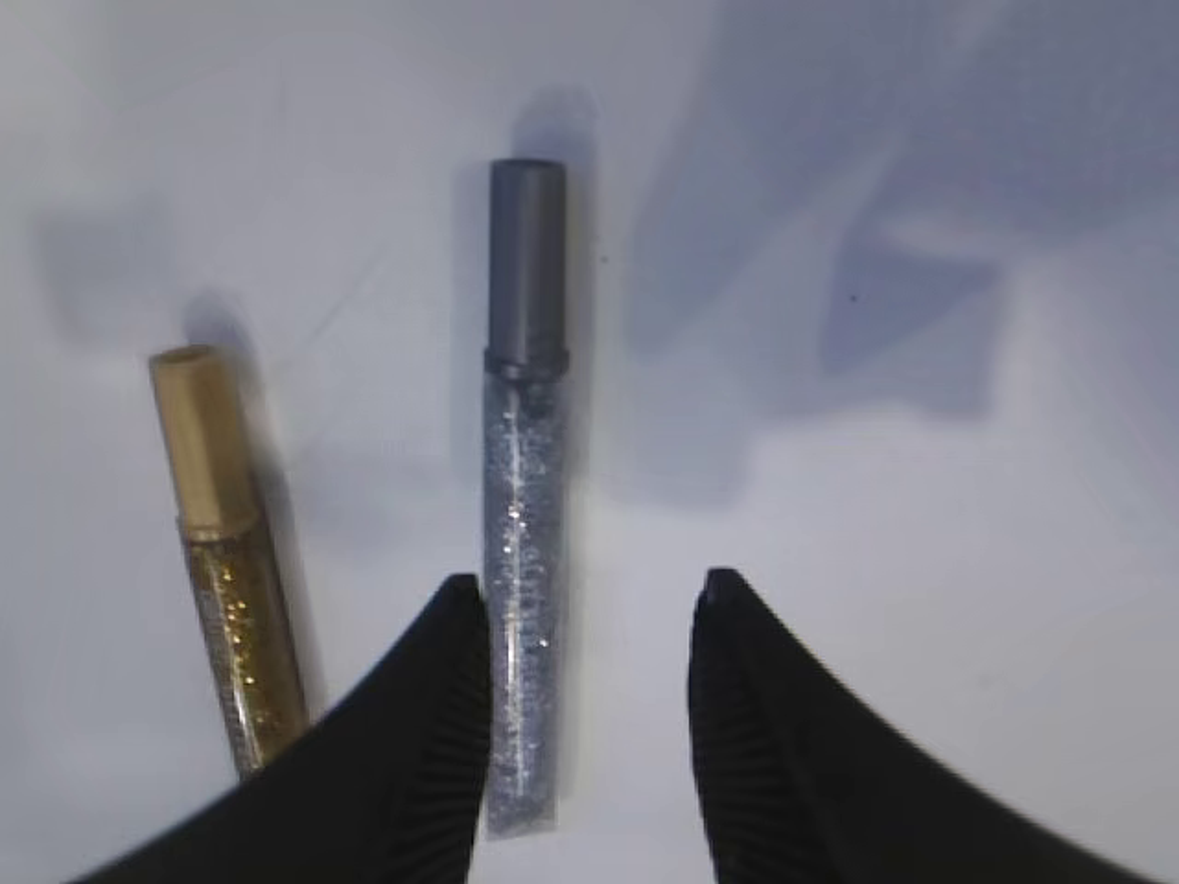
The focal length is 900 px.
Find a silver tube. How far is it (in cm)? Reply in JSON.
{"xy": [520, 535], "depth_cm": 15.8}
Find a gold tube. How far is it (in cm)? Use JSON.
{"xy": [227, 573], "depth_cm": 16.5}
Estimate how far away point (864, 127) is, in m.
0.134
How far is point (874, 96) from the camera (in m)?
0.132
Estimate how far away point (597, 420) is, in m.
0.158
